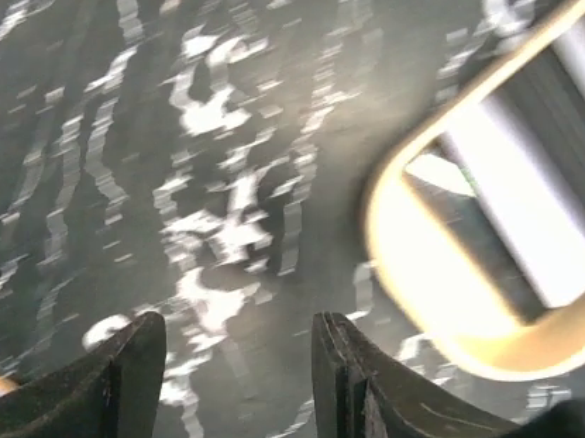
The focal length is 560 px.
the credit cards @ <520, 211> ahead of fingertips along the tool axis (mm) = 72
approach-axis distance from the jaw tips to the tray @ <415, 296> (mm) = 59
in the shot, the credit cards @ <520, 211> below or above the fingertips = above
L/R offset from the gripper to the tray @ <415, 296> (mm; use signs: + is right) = +74
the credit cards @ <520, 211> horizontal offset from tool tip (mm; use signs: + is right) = +111
